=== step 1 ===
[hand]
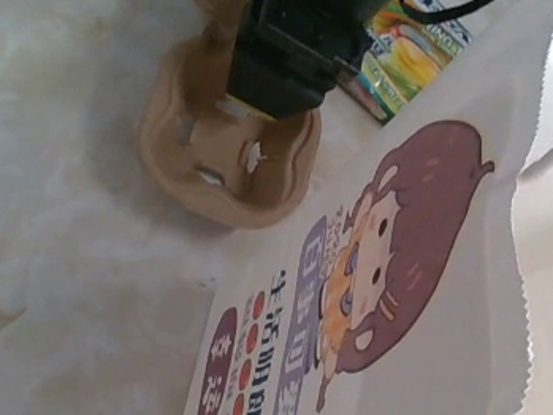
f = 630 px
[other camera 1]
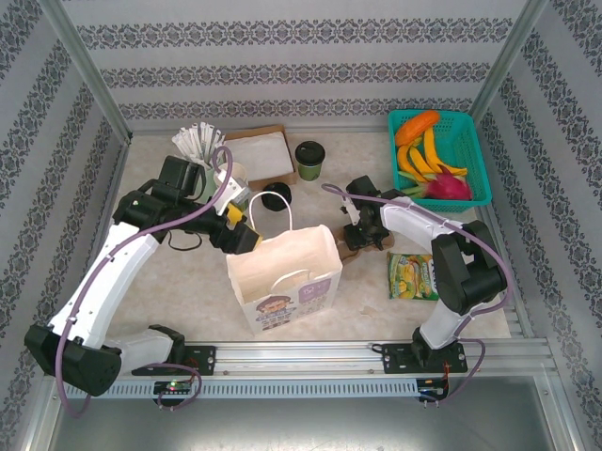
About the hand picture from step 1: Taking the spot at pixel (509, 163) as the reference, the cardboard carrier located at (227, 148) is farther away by 27.3 centimeters.
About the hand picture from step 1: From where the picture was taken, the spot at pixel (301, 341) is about 22.0 centimeters away.
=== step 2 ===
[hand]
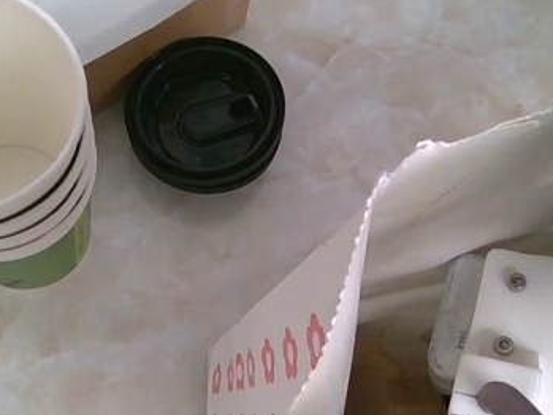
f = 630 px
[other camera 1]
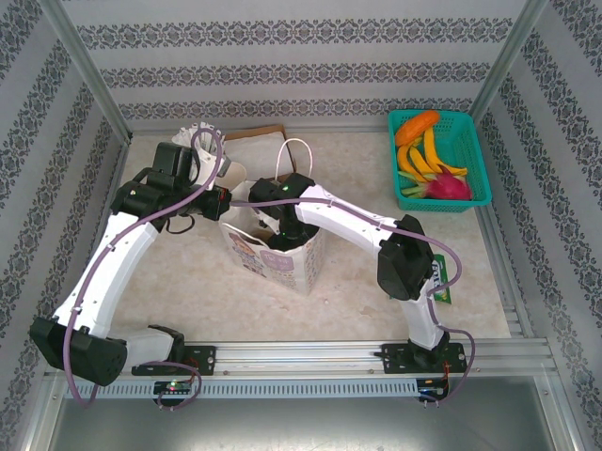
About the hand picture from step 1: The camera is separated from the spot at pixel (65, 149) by 39.0 centimeters.
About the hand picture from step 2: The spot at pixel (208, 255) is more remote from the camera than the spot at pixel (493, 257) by 18.4 centimeters.
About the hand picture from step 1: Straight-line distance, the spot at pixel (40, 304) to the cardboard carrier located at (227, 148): 15.4 centimeters.
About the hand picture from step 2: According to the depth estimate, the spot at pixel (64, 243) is 27.3 centimeters from the camera.
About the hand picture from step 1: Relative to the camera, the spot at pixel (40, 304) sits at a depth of 34.5 centimeters.
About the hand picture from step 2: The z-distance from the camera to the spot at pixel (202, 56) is 37.4 centimeters.
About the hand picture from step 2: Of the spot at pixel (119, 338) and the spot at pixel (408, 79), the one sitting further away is the spot at pixel (408, 79).
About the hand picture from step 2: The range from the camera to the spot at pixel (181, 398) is 33.5 centimeters.
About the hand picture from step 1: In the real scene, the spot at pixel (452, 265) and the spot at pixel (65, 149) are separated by 30.1 centimeters, point to point.
